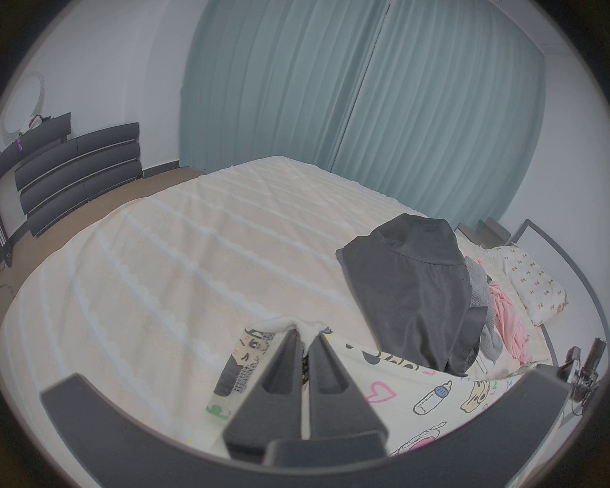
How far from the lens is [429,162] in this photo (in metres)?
0.998

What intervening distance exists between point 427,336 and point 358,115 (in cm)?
132.6

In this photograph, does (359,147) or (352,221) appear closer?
(352,221)

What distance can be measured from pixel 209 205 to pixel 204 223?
0.257 ft

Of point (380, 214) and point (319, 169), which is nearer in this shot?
point (380, 214)

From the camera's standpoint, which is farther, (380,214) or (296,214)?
(380,214)

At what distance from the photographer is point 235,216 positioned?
1.109 ft

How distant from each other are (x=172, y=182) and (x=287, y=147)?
3.785ft

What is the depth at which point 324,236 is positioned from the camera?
36.8 cm

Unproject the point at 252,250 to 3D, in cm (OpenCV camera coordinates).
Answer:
(-8.7, 1.1, 27.4)

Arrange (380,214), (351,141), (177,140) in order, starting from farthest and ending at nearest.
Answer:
(177,140), (351,141), (380,214)

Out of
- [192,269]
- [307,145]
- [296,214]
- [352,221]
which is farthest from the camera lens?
[307,145]

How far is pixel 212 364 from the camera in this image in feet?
0.425

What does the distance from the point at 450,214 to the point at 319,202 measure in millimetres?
1416

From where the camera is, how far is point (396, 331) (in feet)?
0.589

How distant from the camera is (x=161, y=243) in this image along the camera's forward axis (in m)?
0.222

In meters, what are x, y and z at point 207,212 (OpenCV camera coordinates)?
(-0.209, -0.069, 0.323)

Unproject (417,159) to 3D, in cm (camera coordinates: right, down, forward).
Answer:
(86.0, -64.4, 101.4)

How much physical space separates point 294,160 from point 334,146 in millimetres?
405

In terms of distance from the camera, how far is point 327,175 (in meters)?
0.877

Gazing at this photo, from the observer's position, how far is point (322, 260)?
1.001ft

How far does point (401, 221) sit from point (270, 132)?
135.1cm

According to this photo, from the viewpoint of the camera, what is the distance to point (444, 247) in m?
0.209
